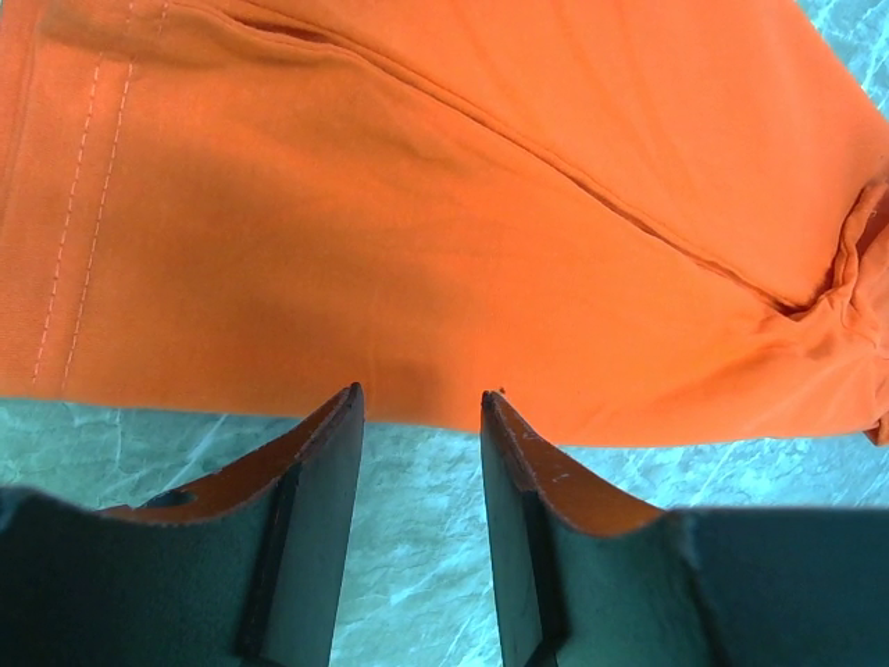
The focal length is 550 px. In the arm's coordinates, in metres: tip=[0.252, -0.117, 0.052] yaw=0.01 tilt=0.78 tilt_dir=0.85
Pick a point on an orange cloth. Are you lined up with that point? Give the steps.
Orange cloth: pixel (597, 211)
Spot straight below the gripper: (360, 358)
Gap right in the image ≈ 0.100 m
Gap up in the image ≈ 0.044 m
Image right, in the arm's axes = (cos(yaw), sin(yaw)) = (cos(0.01), sin(0.01)) = (1.000, 0.010)
Image up, in the arm's axes = (-sin(yaw), cos(yaw)) = (-0.010, 1.000)
Move = gap right × image right + gap up × image up = 0.100 × (1.000, 0.010) + 0.044 × (-0.010, 1.000) = (0.100, 0.045) m
Target = tip + move = (0.252, -0.117) + (0.100, 0.045) = (0.352, -0.072) m
Distance to move = √(0.100² + 0.045²) = 0.110 m
Lined up (within 0.02 m)? 0.110 ≥ 0.02, so no
